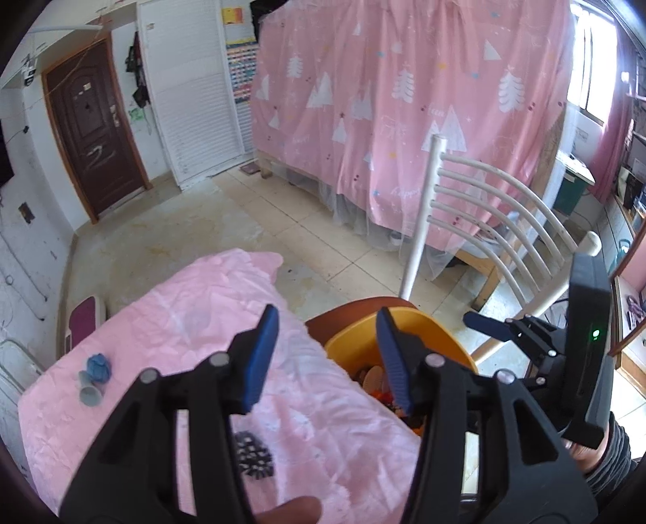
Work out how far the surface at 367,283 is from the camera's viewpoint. Maybe 124.1 centimetres.
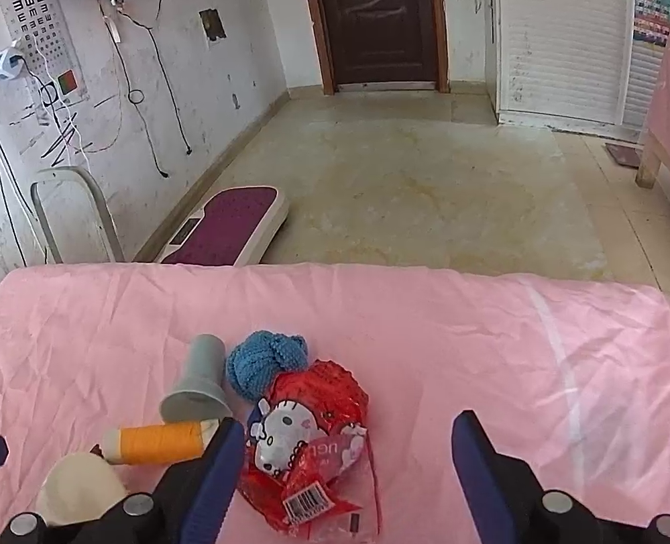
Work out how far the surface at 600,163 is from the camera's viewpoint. Maybe 175.1 centimetres.
